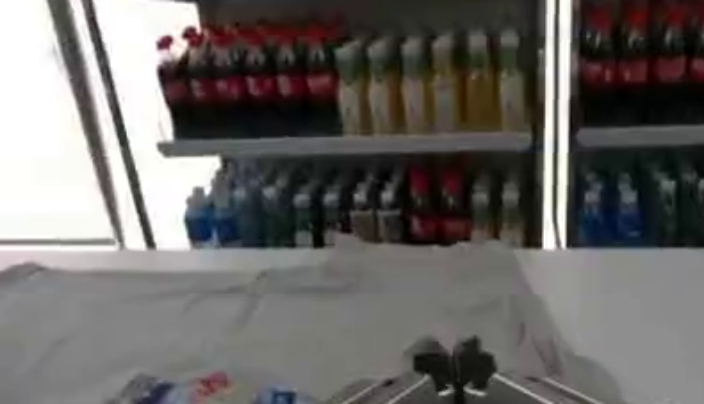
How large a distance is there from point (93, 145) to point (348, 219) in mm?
1264

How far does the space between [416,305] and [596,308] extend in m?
0.151

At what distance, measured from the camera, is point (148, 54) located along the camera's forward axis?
84.56 inches

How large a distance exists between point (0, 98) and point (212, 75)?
1.370m

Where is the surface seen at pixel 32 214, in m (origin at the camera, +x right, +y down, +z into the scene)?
(-1.262, 0.057, 2.561)

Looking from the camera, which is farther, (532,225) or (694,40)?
(532,225)

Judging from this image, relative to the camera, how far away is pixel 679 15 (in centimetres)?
116.2

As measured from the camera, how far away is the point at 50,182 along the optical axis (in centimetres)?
248.1

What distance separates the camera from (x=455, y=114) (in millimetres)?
1301

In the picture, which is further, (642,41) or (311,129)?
(311,129)

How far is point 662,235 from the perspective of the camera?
4.087 ft

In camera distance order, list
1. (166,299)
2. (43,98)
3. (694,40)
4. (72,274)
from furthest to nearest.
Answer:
(43,98) → (694,40) → (72,274) → (166,299)

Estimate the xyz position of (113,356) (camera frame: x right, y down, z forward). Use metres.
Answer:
(-0.187, 0.124, 0.491)

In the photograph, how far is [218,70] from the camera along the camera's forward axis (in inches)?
56.15

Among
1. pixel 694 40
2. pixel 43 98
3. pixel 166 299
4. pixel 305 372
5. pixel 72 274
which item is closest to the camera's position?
pixel 305 372

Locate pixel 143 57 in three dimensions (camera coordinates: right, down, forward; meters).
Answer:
(-0.696, -0.486, 2.159)

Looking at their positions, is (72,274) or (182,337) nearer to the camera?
(182,337)

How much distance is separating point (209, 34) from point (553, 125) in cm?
86.0

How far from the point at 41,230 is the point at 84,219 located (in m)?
0.219

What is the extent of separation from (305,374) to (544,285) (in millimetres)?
225

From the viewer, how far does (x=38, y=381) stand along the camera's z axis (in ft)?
1.540

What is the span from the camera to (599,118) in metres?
1.222

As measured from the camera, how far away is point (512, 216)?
132.8 centimetres
